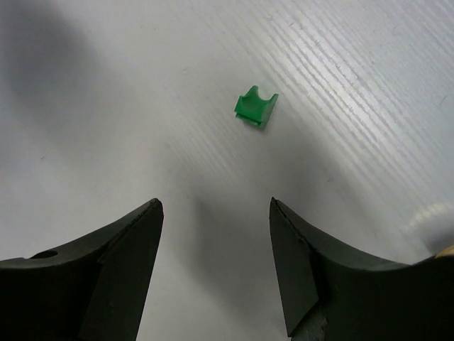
1. How much approach distance remains between the fingertips and the small dark green lego located at 252,109? Report lengths in cm. Format: JSON
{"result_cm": 5.0}
2. Is the small dark green lego located at 252,109 on the left or right of the gripper as seen in the photo? Format: JSON
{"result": "right"}
